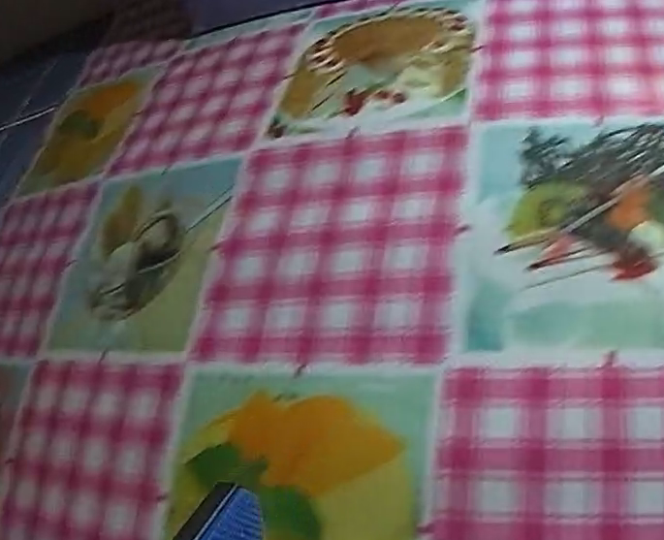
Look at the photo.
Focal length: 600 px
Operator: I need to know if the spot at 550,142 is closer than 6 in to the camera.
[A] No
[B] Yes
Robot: [A] No
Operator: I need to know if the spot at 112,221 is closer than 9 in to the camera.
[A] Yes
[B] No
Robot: [B] No
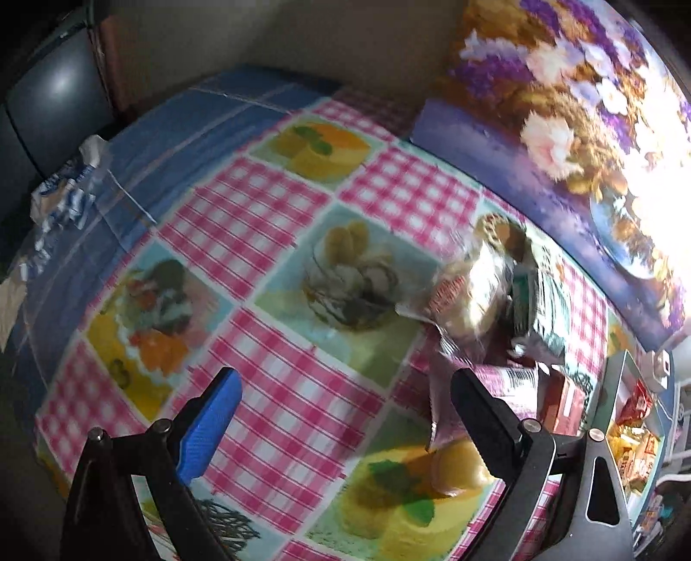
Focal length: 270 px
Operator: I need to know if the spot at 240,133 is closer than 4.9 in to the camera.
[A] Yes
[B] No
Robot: [B] No
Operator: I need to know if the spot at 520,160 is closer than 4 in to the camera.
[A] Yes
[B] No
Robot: [B] No
